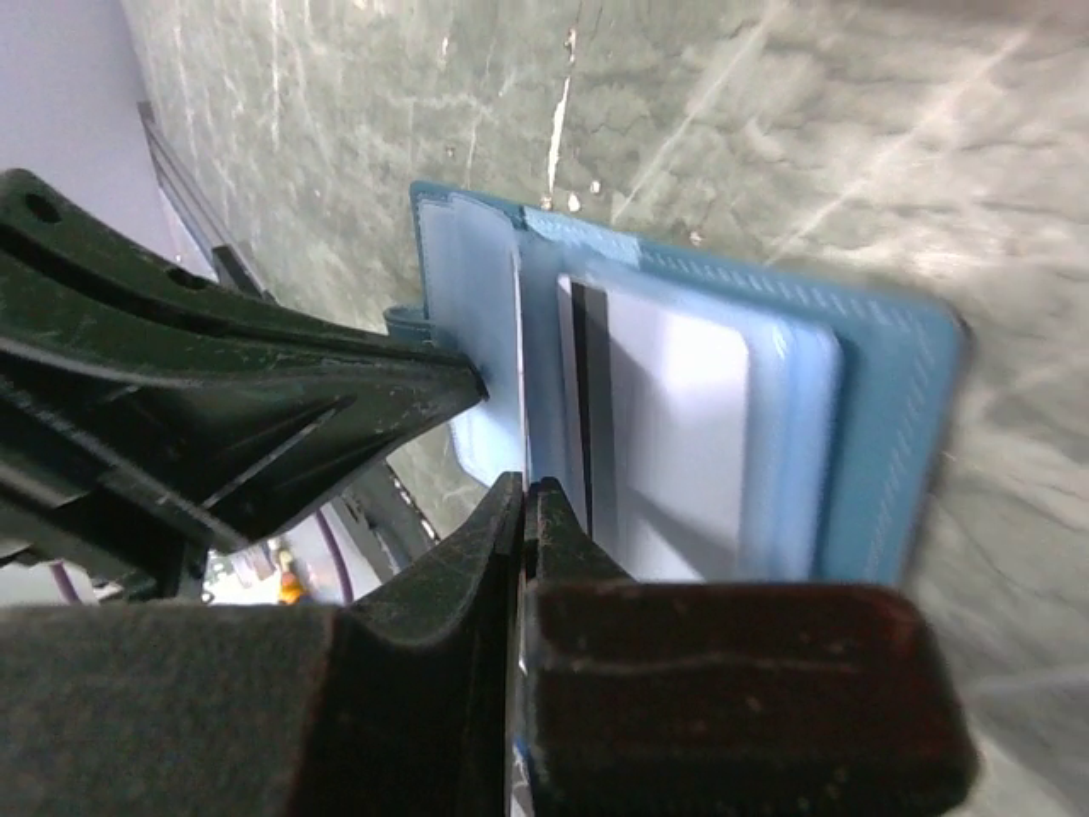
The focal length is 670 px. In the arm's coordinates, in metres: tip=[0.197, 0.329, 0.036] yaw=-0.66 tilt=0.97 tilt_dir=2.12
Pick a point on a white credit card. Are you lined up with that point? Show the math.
White credit card: pixel (655, 375)
Spot straight below the gripper: (604, 451)
Gap right in the picture ≈ 0.013 m
Gap up in the picture ≈ 0.026 m
Picture right, in the arm's axes = (cos(yaw), sin(yaw)) = (cos(-0.66), sin(-0.66)) = (0.790, -0.613)
Picture up, in the arm's axes = (-sin(yaw), cos(yaw)) = (0.613, 0.790)
Move = gap right × picture right + gap up × picture up = 0.013 × (0.790, -0.613) + 0.026 × (0.613, 0.790) = (0.026, 0.013) m
New position = tip + move = (0.197, 0.329) + (0.026, 0.013) = (0.223, 0.342) m
Distance to move = √(0.026² + 0.013²) = 0.029 m
Lined up (within 0.02 m)? 0.029 ≥ 0.02, so no
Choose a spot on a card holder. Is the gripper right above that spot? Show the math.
Card holder: pixel (897, 341)
Spot straight below the gripper: (604, 451)
Gap right in the picture ≈ 0.054 m
Gap up in the picture ≈ 0.051 m
Picture right, in the arm's axes = (cos(yaw), sin(yaw)) = (cos(-0.66), sin(-0.66)) = (0.790, -0.613)
Picture up, in the arm's axes = (-sin(yaw), cos(yaw)) = (0.613, 0.790)
Move = gap right × picture right + gap up × picture up = 0.054 × (0.790, -0.613) + 0.051 × (0.613, 0.790) = (0.074, 0.007) m
New position = tip + move = (0.197, 0.329) + (0.074, 0.007) = (0.271, 0.336) m
Distance to move = √(0.074² + 0.007²) = 0.074 m
Lined up (within 0.02 m)? 0.074 ≥ 0.02, so no
